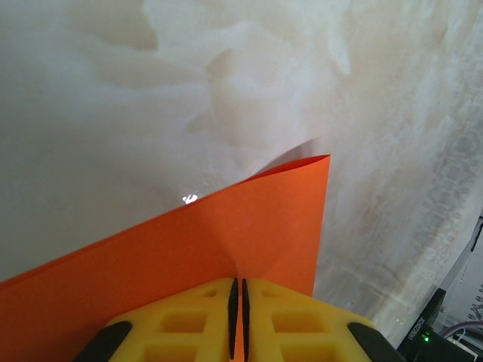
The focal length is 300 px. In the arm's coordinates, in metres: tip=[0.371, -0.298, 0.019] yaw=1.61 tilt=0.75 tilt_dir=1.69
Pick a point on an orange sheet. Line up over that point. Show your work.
Orange sheet: at (257, 228)
Where the gripper would land: (235, 288)
Error right in the image ≈ 0.008 m
Error up in the image ≈ 0.021 m
Image right, in the arm's axes = (cos(yaw), sin(yaw)) = (cos(1.61), sin(1.61)) = (-0.039, 0.999)
Image up, in the arm's axes = (-sin(yaw), cos(yaw)) = (-0.999, -0.039)
Move = error right · image right + error up · image up = 0.008 · (-0.039, 0.999) + 0.021 · (-0.999, -0.039) = (-0.021, 0.007) m
Goal = tip + move = (0.371, -0.298) + (-0.021, 0.007) = (0.350, -0.291) m
Distance to move = √((-0.021)² + 0.007²) = 0.022 m
Lined up before moving (within 0.02 m)? 0.022 ≥ 0.02, so no
